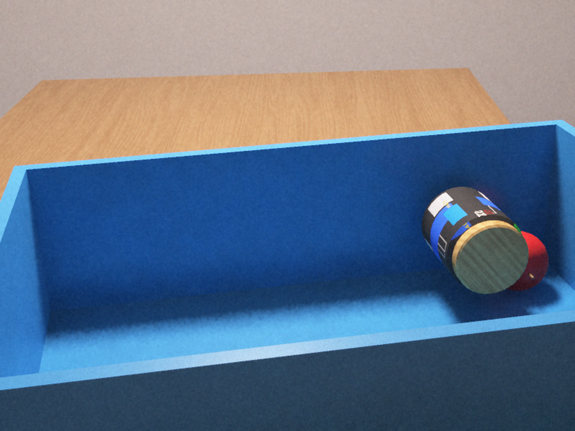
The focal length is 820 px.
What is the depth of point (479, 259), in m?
0.813
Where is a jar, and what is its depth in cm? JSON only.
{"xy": [475, 240], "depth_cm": 80.4}
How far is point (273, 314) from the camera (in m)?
0.886
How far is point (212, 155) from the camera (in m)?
0.865
